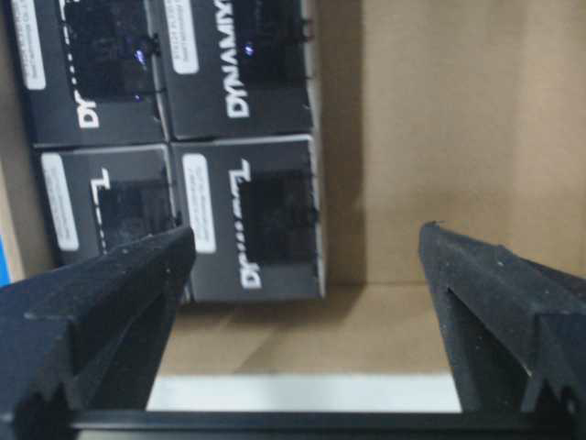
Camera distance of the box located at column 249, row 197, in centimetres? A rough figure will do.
Approximately 21 cm.
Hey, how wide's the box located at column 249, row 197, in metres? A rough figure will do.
Approximately 0.05 m.
